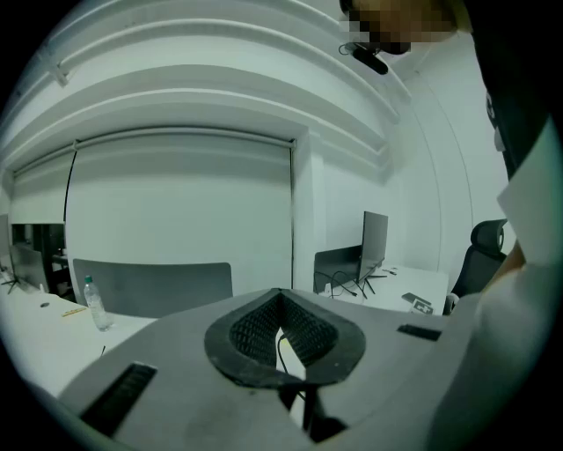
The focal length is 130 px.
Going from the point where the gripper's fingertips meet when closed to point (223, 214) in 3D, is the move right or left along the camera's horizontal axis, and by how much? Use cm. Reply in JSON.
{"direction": "left", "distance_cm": 35.0}

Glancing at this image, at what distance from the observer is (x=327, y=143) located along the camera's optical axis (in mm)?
858

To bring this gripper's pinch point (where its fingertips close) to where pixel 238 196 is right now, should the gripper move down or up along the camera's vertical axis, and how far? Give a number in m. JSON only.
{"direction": "up", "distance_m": 0.220}

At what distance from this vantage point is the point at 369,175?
108.1 cm

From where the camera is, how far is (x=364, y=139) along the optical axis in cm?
106.5

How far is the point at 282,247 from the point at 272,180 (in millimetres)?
472

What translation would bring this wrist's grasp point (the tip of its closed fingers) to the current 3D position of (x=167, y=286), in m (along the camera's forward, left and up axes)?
(0.288, 0.452, -0.193)

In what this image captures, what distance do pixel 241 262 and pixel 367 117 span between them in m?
1.669

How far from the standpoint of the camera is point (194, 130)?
0.633m

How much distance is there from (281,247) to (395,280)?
0.881 metres

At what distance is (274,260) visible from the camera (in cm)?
87.8

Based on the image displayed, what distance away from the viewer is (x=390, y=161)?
1.110 meters

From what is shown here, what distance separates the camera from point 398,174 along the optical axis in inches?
41.62

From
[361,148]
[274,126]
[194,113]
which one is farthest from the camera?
[361,148]

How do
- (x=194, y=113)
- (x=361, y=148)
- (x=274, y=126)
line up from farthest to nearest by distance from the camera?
(x=361, y=148), (x=274, y=126), (x=194, y=113)

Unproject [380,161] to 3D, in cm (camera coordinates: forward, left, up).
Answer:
(119.2, -110.9, 69.5)

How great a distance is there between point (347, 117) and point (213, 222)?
128.0 cm

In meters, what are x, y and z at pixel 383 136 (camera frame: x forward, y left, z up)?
(1.055, -1.096, 0.944)

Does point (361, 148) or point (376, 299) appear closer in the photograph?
point (376, 299)

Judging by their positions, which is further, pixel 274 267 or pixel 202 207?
pixel 274 267

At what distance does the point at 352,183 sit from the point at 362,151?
0.435 m

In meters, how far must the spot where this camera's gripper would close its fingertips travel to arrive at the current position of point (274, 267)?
0.810

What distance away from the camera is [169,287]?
0.401 m

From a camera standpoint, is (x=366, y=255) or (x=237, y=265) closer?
(x=366, y=255)

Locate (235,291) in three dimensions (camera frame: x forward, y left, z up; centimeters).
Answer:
(76.5, 28.8, -42.6)

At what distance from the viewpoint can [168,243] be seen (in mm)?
613

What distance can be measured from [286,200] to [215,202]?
46.3 cm
